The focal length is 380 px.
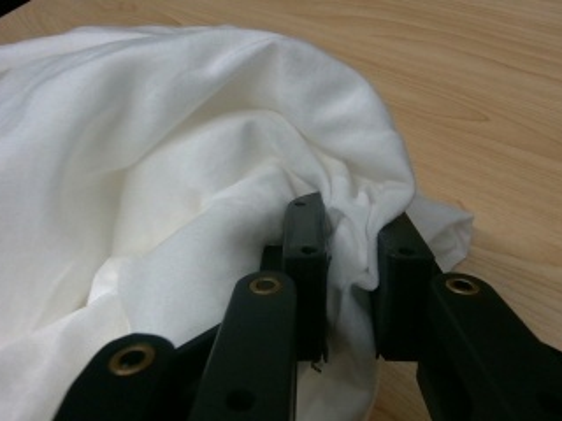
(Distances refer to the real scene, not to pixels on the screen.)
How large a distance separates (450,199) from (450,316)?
0.132 meters

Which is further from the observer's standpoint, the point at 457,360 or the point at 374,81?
the point at 374,81

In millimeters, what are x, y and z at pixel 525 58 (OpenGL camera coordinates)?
(153, 95, -228)

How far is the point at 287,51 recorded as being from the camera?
122 millimetres

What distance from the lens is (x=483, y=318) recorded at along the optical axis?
0.061 m

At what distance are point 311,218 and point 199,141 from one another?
0.197 feet

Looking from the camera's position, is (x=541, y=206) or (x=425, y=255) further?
(x=541, y=206)

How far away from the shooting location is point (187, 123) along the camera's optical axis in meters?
0.141

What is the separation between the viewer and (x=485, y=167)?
0.187m

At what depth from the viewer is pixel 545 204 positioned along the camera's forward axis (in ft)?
0.551

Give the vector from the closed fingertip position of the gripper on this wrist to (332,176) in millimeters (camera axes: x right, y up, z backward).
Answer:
(0, 17, -3)

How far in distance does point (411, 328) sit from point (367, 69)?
0.702 feet

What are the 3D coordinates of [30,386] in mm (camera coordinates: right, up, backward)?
(-86, -61, -136)

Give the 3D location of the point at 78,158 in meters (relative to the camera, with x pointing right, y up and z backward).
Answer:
(-0.079, 0.020, -0.154)

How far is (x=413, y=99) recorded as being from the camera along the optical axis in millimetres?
227

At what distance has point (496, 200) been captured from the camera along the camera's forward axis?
17.4 centimetres

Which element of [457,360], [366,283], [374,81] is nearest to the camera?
[457,360]

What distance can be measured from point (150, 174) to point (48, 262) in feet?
0.201

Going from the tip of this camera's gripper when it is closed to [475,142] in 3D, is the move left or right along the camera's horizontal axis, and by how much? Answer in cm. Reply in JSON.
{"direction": "right", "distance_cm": 8.8}

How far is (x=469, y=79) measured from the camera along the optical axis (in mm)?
227

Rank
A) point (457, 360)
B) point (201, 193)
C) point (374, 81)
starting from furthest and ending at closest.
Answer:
point (374, 81)
point (201, 193)
point (457, 360)

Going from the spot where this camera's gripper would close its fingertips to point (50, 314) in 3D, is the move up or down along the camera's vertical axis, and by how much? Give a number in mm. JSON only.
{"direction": "down", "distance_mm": 38}

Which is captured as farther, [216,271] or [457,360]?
[216,271]

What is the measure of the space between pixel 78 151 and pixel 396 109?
0.552 feet

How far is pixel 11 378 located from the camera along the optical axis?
0.459 ft

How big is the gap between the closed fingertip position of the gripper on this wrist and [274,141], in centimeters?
3.7
